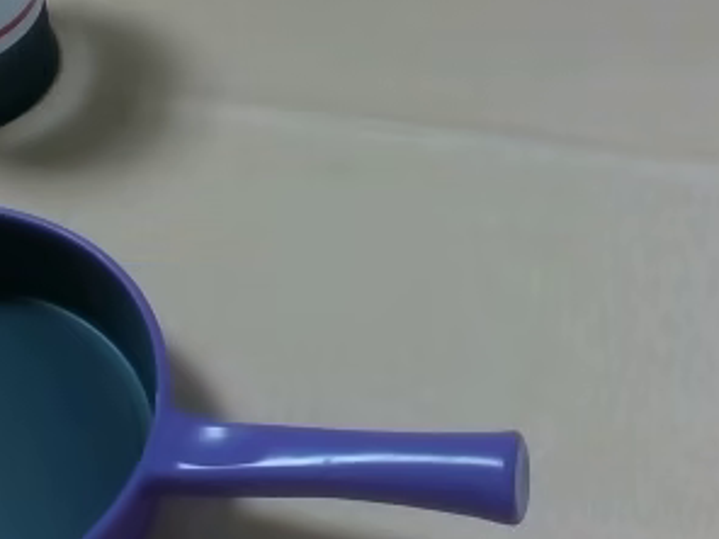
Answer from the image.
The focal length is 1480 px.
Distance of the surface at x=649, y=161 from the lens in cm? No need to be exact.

52

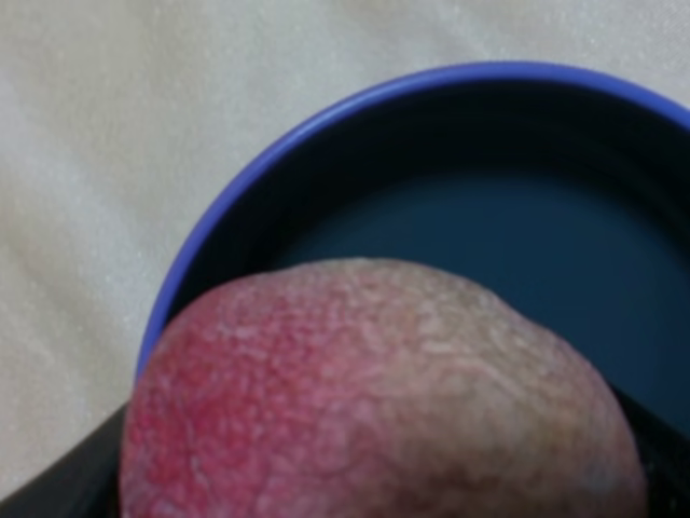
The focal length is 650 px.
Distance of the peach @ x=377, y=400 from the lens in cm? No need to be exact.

7

